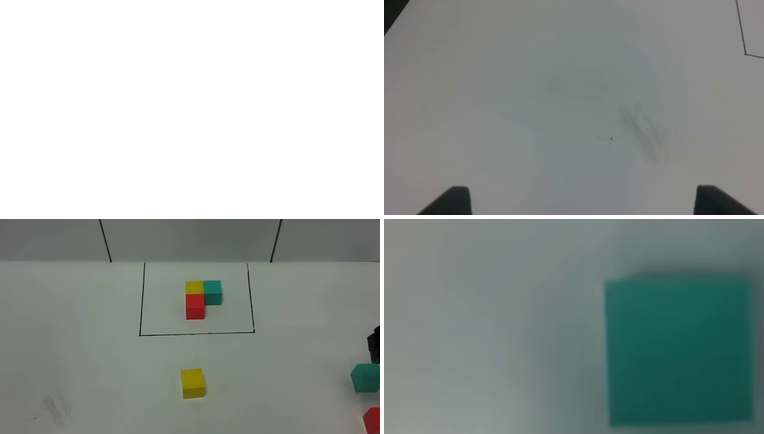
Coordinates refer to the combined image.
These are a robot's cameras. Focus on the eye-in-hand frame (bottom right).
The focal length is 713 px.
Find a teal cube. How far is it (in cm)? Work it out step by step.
Position in the image: (679, 351)
Edges: (605, 350), (752, 346)
Apparent size = sqrt((752 - 605)**2 + (350 - 346)**2) = 147 px
True size ~ 4.7 cm
Depth = focal length * true size / apparent size = 713 * 4.7 / 147 = 22.8 cm
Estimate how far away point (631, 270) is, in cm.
26.0
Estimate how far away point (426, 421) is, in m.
0.260
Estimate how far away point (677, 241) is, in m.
0.260
